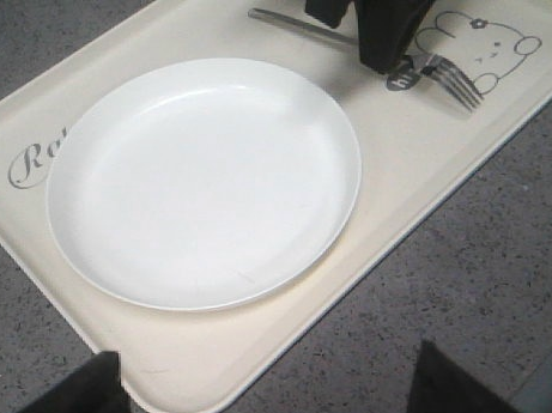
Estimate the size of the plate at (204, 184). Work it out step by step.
True span ≈ 18.6 cm
Opposite edges: (47, 184), (358, 184)
Apparent span = 358 - 47 = 311 px
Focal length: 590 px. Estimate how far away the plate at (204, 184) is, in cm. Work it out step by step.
Depth = focal length * true span / apparent span = 590 * 18.6 / 311 = 35.3 cm
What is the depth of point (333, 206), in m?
0.34
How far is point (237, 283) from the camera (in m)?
0.32
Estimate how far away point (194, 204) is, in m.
0.36
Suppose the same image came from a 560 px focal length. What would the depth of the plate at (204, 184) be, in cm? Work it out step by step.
Depth = focal length * true span / apparent span = 560 * 18.6 / 311 = 33.5 cm
